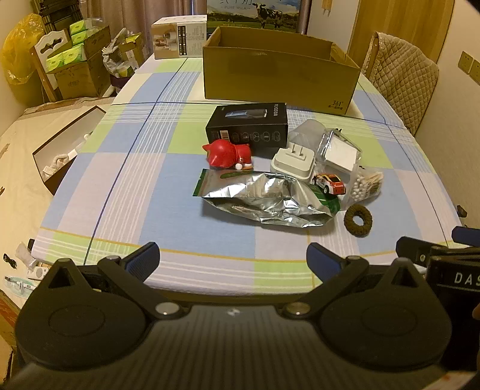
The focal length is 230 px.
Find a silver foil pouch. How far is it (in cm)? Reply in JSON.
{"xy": [269, 198], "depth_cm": 26.5}
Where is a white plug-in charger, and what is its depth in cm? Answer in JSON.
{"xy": [294, 161], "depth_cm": 31.2}
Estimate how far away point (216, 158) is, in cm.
30.7
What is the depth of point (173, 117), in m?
0.429
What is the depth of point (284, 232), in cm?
27.9
